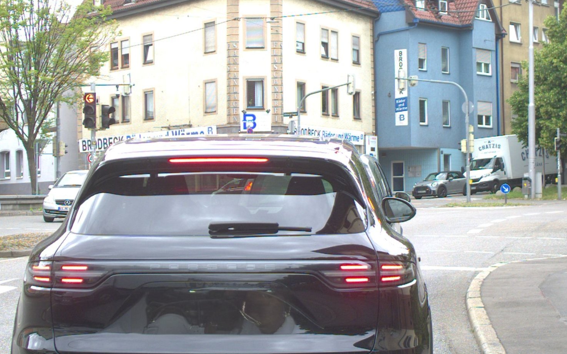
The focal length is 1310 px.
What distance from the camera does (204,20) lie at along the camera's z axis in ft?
235

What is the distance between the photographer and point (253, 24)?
227ft

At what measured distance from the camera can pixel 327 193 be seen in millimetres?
5553

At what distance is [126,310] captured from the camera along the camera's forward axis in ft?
18.7

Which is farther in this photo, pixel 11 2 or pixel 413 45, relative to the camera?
pixel 413 45

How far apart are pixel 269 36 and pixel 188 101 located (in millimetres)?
6621

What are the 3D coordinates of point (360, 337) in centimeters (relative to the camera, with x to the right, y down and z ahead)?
(33, 67, 554)

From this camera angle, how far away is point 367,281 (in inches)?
224

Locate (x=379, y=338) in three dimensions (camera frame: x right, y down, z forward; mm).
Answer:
(407, 678, 5576)

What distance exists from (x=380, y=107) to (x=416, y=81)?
14.6m

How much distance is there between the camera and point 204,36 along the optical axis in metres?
71.6

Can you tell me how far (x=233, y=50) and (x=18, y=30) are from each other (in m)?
14.7

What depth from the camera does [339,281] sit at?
5.70 m

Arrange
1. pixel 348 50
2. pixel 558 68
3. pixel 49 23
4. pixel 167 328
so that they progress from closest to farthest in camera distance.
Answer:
pixel 167 328 < pixel 49 23 < pixel 558 68 < pixel 348 50

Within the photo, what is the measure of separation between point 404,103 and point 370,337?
241ft

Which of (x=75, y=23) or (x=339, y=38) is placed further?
(x=339, y=38)

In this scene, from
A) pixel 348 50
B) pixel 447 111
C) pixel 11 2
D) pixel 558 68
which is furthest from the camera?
pixel 447 111

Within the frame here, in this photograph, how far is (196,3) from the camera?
72.3 m

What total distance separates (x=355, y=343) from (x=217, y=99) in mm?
65538

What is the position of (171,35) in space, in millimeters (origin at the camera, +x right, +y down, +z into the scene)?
(-6291, -7915, 74009)

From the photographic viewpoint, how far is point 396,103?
7873 centimetres

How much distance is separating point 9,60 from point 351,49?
2378cm

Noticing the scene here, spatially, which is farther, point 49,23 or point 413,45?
point 413,45
